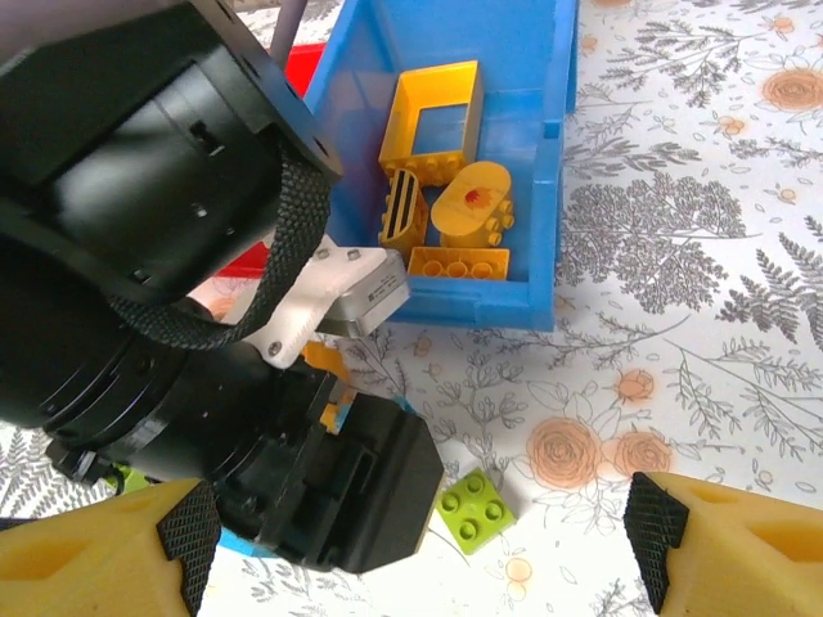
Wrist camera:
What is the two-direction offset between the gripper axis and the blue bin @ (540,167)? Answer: Move 0.058 m right and 0.033 m up.
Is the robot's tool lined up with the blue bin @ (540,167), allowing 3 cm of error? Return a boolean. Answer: False
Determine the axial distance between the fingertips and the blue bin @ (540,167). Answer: 0.167 m ahead.
